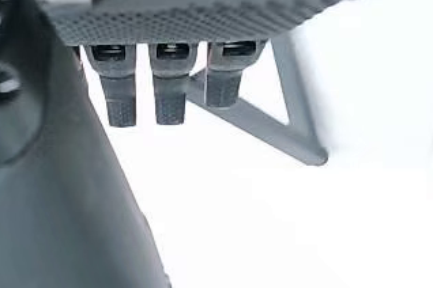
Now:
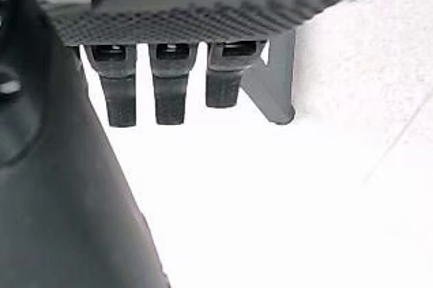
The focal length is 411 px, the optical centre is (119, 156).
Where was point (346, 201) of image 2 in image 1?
[399, 222]
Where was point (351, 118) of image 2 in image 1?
[377, 145]
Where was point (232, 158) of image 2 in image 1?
[280, 207]
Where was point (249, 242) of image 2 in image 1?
[322, 282]
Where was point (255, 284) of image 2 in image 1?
out of view
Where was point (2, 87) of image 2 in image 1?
on the gripper
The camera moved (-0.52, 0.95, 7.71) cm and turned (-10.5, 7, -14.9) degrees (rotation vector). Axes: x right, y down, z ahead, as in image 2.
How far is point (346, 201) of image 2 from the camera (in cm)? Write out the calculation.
Same point in image 1: (399, 222)
Lens distortion: small
Corrected for the turn = (399, 222) rotated by (10.5, -7, 14.9) degrees = (311, 202)
Parallax in x = 311 - 346 = -35 px
Pixels from centre = 311 - 119 = 192 px
Depth = (focal length * move right - pixels from centre * move ahead) / parallax = (411 * (-0.52) - 192 * 7.71) / (-35) = (-213.72 - 1480.32) / (-35) = -1694.04 / (-35) = 48.4 cm
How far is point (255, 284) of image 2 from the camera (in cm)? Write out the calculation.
Same point in image 1: out of view, so can't triangulate
Estimated depth ~ 50.6 cm
